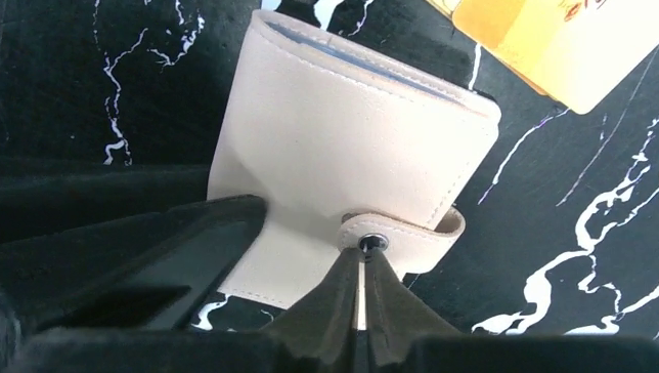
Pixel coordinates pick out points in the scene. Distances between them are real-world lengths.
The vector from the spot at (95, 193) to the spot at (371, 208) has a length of 3.2 inches.
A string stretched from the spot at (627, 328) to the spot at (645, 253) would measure 2.0 inches.
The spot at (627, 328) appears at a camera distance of 7.8 inches.
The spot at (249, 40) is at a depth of 4.9 inches.
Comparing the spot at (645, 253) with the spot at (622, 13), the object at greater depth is the spot at (645, 253).
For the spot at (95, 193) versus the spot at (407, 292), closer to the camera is the spot at (407, 292).
